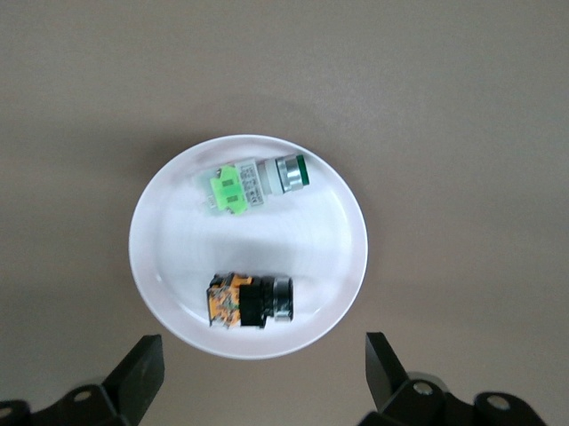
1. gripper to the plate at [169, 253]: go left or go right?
Left, I think.
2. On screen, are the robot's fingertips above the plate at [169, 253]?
No.
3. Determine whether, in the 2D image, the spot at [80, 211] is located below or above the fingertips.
The spot at [80, 211] appears above the fingertips in the 2D image.
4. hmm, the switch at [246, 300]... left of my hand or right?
Left, that's it.
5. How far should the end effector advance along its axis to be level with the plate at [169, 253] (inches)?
About 4.8 inches along the axis.
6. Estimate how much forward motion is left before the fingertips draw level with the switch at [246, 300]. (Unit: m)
0.098 meters or so.
